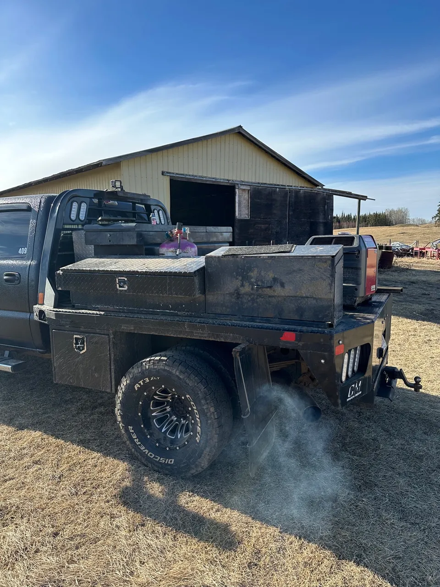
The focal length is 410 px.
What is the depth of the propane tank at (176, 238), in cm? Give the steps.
Endpoints: (158, 248), (197, 248)
Real span ≈ 33.1 cm
Apparent span = 197 − 158 = 39 px
Depth = focal length × real span / apparent span = 410 × 33.1 / 39 = 348.0 cm
